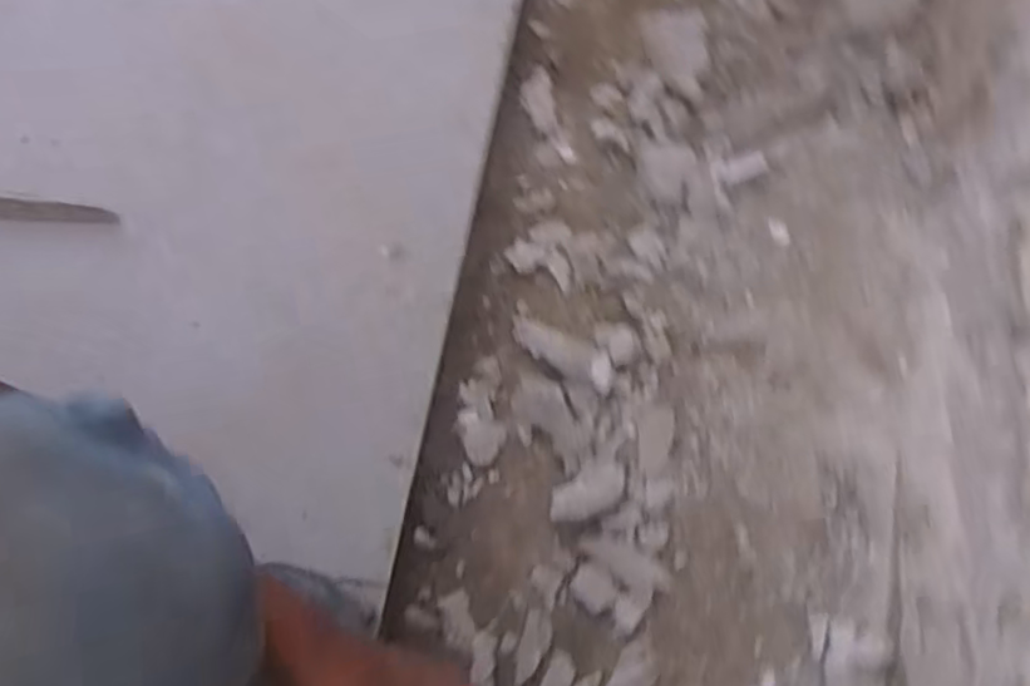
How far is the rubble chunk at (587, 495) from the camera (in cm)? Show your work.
Edges: (549, 510), (625, 476)
Real size: about 6.2 cm
Size in the image = sqrt((625 - 549)^2 + (510 - 476)^2) = 83 px
Focal length: about 800 px
Distance from the camera = focal length * real size / size in the image = 800 * 6.2 / 83 = 59.8 cm
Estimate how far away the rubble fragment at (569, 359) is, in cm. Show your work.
Edges: (513, 332), (613, 376)
Real size: about 8.7 cm
Size in the image = sqrt((613 - 513)^2 + (376 - 332)^2) = 109 px
Distance from the camera = focal length * real size / size in the image = 800 * 8.7 / 109 = 63.9 cm
